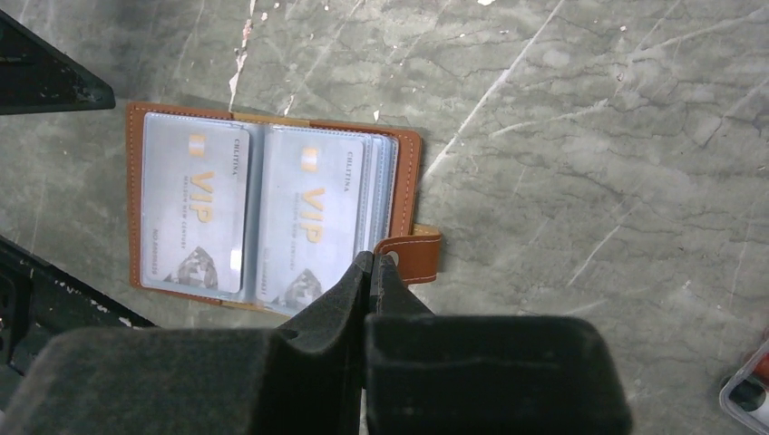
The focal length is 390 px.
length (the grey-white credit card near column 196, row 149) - 0.091 m
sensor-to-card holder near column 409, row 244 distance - 0.170 m
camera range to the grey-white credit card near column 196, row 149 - 0.199 m
